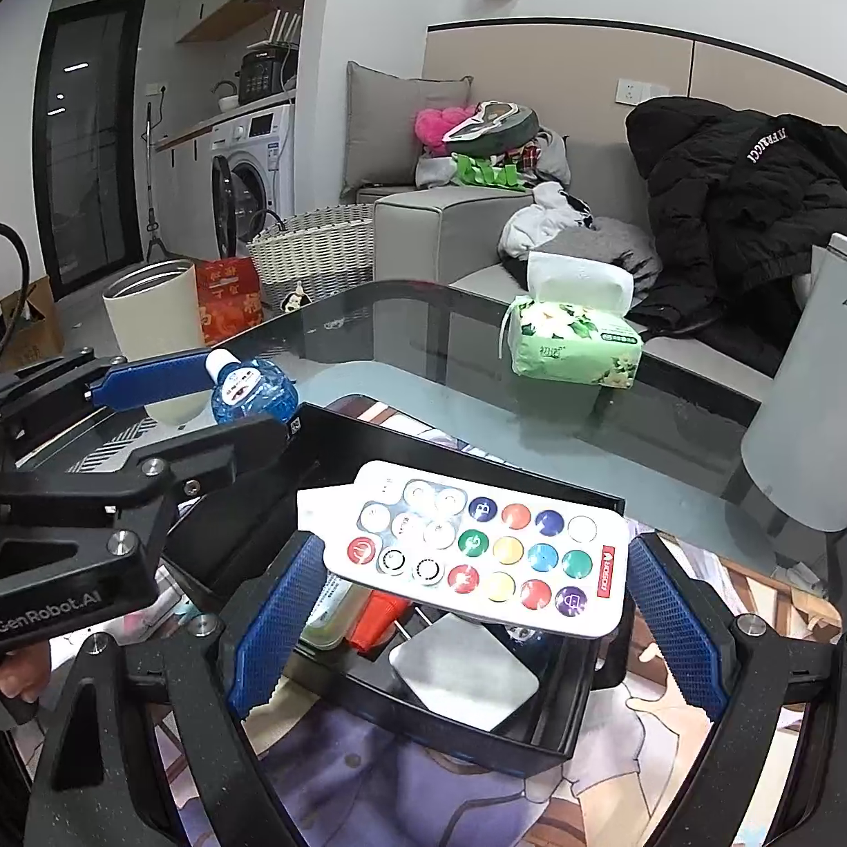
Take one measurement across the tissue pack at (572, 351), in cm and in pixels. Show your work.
Physical size ≈ 7.5 cm
Edges: (569, 382), (579, 305)
Size in pixels = sqrt((579 - 569)^2 + (382 - 305)^2) = 78 px
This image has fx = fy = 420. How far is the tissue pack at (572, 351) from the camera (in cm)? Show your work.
Distance from the camera = focal length * physical size / size in pixels = 420 * 7.5 / 78 = 40.4 cm
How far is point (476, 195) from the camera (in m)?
0.877
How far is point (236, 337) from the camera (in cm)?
44.0
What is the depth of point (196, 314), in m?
0.284
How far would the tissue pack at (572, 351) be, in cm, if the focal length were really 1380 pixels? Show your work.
Distance from the camera = focal length * physical size / size in pixels = 1380 * 7.5 / 78 = 132.7 cm
